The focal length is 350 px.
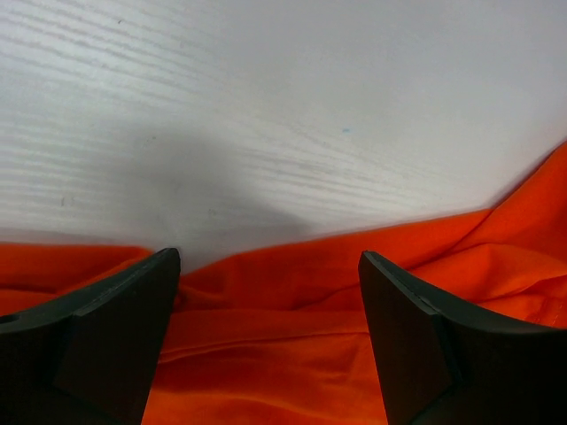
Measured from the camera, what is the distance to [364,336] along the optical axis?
0.18 meters

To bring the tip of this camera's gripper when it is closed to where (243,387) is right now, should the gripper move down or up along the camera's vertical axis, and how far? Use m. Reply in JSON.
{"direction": "down", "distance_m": 0.060}

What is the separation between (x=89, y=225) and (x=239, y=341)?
0.264 feet

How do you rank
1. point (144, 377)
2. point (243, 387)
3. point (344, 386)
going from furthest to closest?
point (344, 386), point (243, 387), point (144, 377)

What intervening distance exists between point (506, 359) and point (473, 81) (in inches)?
6.87

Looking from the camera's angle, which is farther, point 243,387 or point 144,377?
point 243,387

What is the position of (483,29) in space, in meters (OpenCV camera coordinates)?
(0.105, -0.097, 0.176)

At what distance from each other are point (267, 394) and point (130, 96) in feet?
0.46

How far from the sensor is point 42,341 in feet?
0.22

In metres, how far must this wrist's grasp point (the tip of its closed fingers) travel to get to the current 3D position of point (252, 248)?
0.01

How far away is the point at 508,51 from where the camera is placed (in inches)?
7.29

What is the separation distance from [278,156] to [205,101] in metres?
0.04

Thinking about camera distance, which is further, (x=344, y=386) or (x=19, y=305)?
(x=344, y=386)

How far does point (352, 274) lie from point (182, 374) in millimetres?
93

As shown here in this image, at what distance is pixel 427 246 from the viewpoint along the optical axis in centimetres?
19.1

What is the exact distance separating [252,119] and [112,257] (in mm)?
80

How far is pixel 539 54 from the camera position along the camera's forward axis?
7.60 inches

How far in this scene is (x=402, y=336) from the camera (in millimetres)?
96

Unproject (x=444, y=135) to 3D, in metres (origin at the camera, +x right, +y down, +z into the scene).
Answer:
(0.088, -0.044, 0.184)

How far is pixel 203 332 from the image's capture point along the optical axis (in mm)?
149

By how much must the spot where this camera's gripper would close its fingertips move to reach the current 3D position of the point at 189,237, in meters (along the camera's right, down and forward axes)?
(-0.034, -0.008, 0.000)

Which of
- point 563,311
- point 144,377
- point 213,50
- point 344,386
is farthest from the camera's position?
point 563,311

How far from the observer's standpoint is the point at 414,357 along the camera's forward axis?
0.287 ft

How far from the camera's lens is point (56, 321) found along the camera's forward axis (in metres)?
0.07

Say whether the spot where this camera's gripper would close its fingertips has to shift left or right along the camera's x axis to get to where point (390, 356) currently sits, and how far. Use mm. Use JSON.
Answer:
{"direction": "right", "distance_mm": 40}

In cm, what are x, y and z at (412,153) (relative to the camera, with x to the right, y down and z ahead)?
(6.9, -3.4, 17.9)

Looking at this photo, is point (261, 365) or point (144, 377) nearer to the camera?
point (144, 377)
